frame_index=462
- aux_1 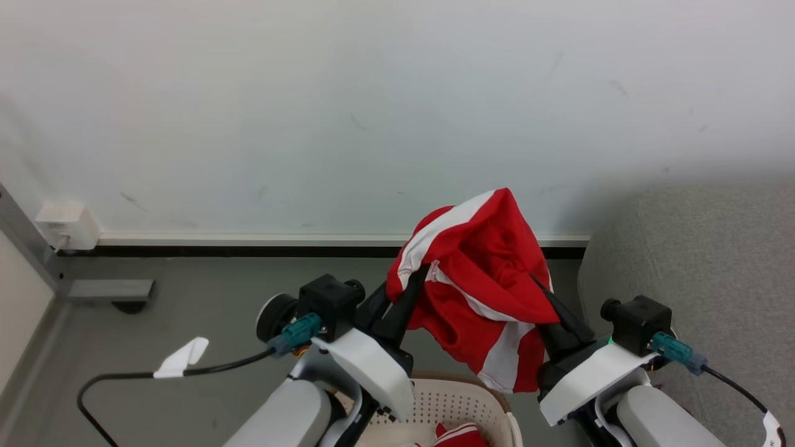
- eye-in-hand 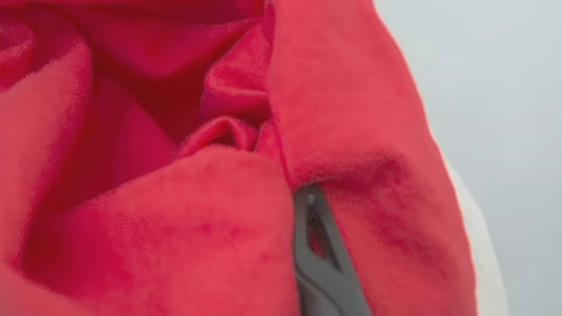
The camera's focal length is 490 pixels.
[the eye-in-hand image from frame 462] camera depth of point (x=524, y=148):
0.533 meters
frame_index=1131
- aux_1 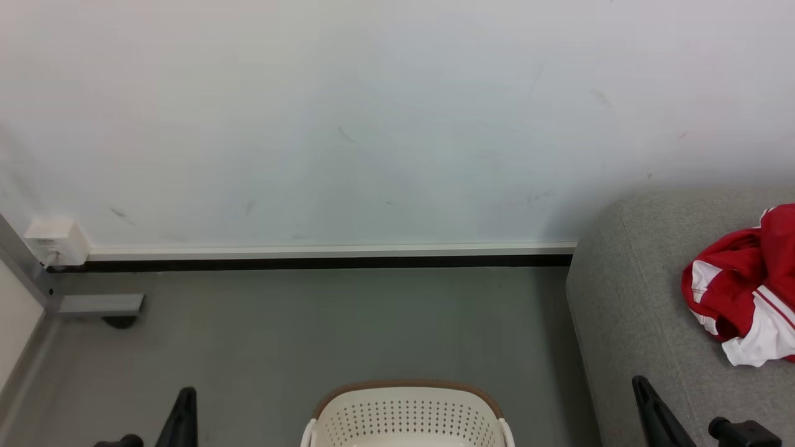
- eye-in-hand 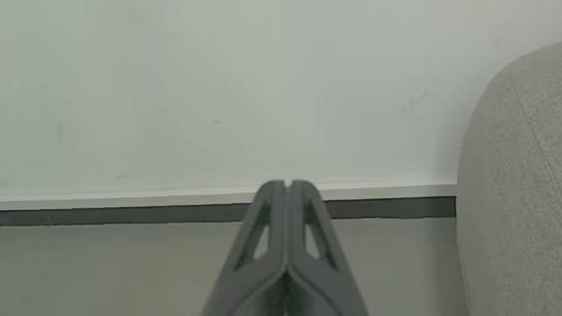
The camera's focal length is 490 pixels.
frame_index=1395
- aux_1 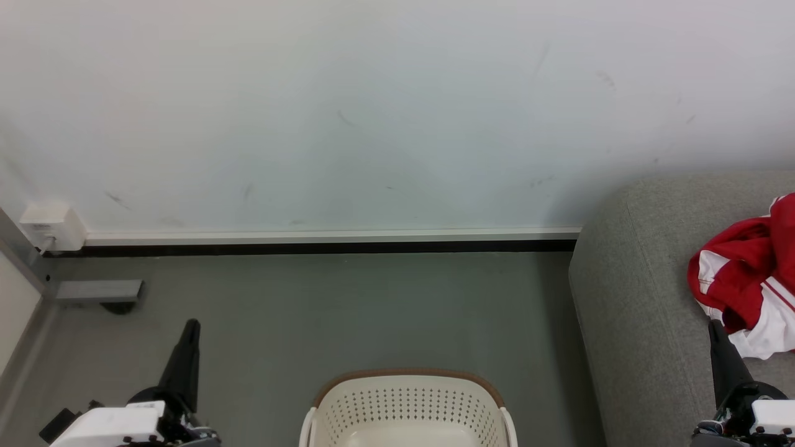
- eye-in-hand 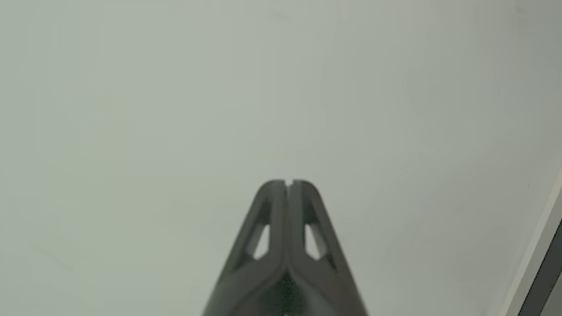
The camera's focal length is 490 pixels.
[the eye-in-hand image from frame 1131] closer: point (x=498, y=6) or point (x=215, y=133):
point (x=498, y=6)
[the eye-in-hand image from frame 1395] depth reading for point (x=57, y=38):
0.567 meters
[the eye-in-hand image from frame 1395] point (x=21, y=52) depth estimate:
0.573 meters
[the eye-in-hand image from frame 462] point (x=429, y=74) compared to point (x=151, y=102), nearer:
point (x=151, y=102)
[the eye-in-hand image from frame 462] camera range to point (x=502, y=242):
0.602 meters
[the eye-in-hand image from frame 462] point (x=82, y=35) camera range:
0.123 meters
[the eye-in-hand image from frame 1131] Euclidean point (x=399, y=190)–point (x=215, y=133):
0.295 meters
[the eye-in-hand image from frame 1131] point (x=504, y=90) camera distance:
0.428 meters
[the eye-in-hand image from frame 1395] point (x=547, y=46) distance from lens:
0.584 meters
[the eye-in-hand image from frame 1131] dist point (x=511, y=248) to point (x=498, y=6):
0.355 meters
